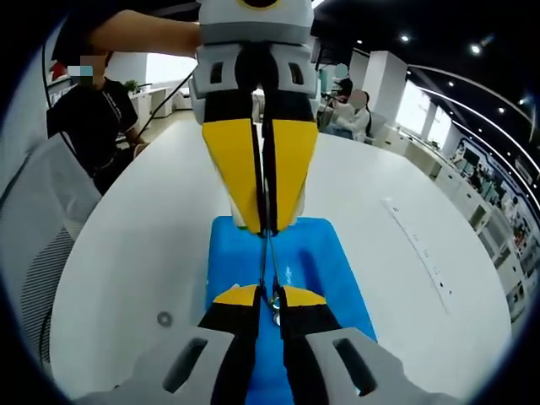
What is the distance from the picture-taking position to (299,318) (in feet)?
0.235

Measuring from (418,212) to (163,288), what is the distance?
0.542m

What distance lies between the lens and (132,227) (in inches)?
7.48

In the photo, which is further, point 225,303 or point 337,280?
point 337,280

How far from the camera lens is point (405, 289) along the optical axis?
180mm

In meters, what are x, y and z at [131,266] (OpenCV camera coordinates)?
(-0.161, 0.068, 0.150)

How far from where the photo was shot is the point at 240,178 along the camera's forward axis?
69mm

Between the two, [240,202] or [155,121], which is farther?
[155,121]

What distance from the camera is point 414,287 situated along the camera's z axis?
0.183m

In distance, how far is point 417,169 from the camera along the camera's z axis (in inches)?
27.69

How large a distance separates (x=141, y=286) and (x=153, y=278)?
18 millimetres

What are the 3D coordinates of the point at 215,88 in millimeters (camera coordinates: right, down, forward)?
(-29, -62, 75)

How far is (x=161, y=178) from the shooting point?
0.281 metres

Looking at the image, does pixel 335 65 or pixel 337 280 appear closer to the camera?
pixel 337 280

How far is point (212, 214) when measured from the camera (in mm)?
238

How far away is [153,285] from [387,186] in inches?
21.35

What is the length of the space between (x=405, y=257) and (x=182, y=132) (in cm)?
64.9

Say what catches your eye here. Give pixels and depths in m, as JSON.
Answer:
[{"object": "container", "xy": [316, 262], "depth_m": 0.192}, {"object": "washer", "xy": [164, 319], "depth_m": 0.121}]
